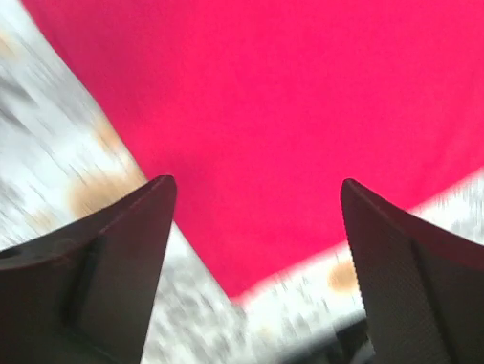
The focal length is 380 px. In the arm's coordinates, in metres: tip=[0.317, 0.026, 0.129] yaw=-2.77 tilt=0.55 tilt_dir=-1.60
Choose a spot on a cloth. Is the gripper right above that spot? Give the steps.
Cloth: pixel (271, 55)
Going straight down, the gripper lands at: (217, 106)
Error right in the image ≈ 0.036 m
Error up in the image ≈ 0.033 m
Image right, in the arm's axes = (cos(yaw), sin(yaw)) = (cos(-2.77), sin(-2.77)) = (-0.932, -0.363)
Image up, in the arm's axes = (-sin(yaw), cos(yaw)) = (0.363, -0.932)
Move = error right · image right + error up · image up = 0.036 · (-0.932, -0.363) + 0.033 · (0.363, -0.932) = (-0.022, -0.044) m
Target = tip + move = (0.317, 0.026) + (-0.022, -0.044) = (0.295, -0.018) m
Distance to move = √((-0.022)² + (-0.044)²) = 0.049 m
Lined up (within 0.02 m)? 0.049 ≥ 0.02, so no
